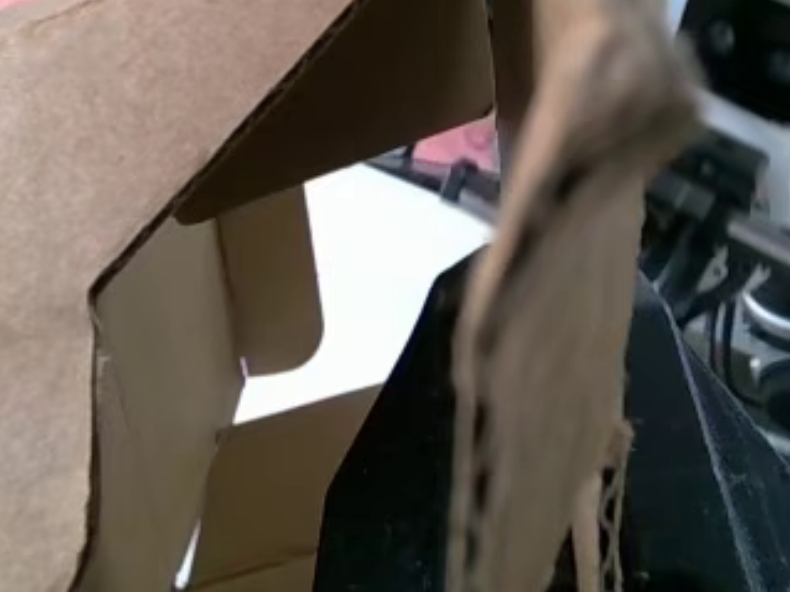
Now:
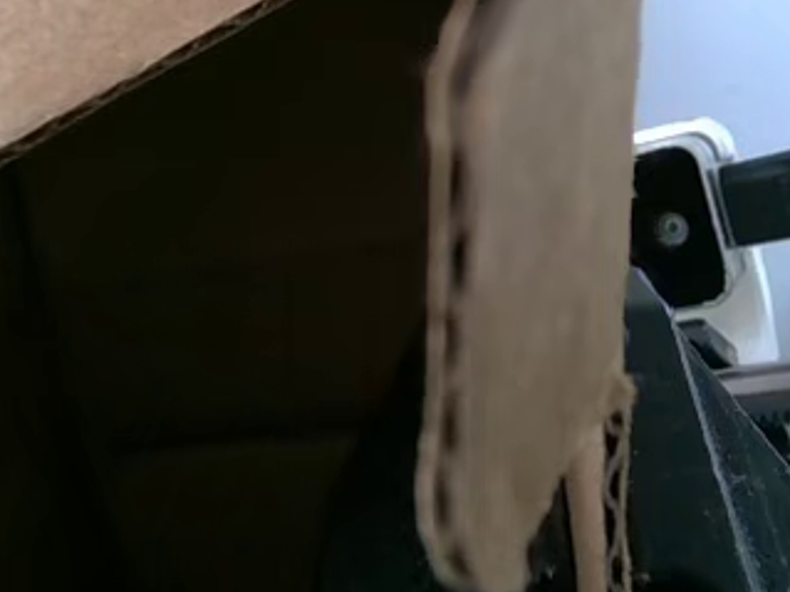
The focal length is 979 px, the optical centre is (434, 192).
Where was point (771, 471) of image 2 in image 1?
on the gripper
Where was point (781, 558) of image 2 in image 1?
on the gripper
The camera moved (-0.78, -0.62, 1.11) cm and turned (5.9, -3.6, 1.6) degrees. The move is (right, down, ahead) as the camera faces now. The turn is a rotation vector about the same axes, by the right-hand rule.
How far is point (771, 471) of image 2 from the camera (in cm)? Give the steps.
Match in image 1: it moves with the camera, so can't triangulate
Depth ≈ 7.1 cm
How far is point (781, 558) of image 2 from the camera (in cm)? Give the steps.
Match in image 1: it moves with the camera, so can't triangulate
Depth ≈ 6.5 cm
